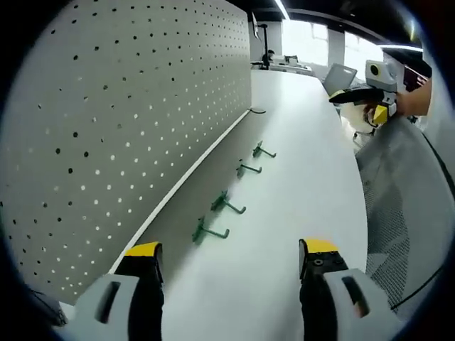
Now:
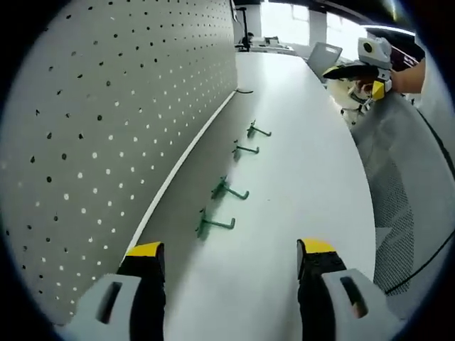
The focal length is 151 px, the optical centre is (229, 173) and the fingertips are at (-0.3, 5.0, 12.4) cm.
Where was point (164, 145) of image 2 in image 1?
[175, 157]
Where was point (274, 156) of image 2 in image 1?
[277, 175]
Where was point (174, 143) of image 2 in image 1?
[184, 156]
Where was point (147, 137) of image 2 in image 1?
[159, 148]
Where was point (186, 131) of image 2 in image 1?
[196, 146]
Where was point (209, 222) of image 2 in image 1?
[205, 230]
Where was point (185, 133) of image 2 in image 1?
[195, 148]
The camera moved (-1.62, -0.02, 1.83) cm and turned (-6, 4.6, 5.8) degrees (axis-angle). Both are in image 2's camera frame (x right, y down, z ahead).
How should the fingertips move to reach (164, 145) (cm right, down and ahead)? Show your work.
Same point in image 1: (175, 157)
Lens distortion: small
With the camera's turn undone = (175, 157) rotated by (6, -4.6, -5.8) degrees = (158, 146)
Parallax in x = 158 − 164 = -6 px, too small to triangulate
Estimated depth ≈ 20.9 cm
Right of the camera ≈ -9.7 cm
Down from the camera ≈ -4.3 cm
From the fingertips = (right, down, depth) − fingertips = (-9.7, -4.3, 20.9) − (-0.3, 5.0, 12.4) = (-9.4, -9.3, 8.5) cm
If I closed now, would that point be between the fingertips? no
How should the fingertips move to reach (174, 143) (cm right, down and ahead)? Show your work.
Same point in image 1: (184, 156)
Lens distortion: small
With the camera's turn undone = (184, 156) rotated by (6, -4.6, -5.8) degrees = (167, 145)
Parallax in x = 167 − 174 = -7 px, too small to triangulate
Estimated depth ≈ 23.2 cm
Right of the camera ≈ -9.0 cm
Down from the camera ≈ -4.9 cm
From the fingertips = (right, down, depth) − fingertips = (-9.0, -4.9, 23.2) − (-0.3, 5.0, 12.4) = (-8.7, -9.9, 10.8) cm
If I closed now, would that point be between the fingertips? no
